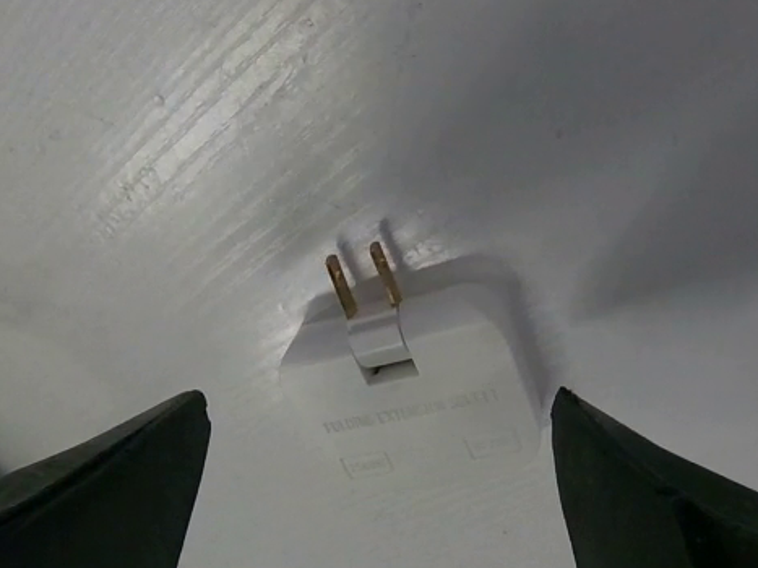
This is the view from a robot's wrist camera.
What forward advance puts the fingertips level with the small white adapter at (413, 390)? Approximately 16mm
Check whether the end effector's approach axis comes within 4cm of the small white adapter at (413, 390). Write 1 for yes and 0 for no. 1
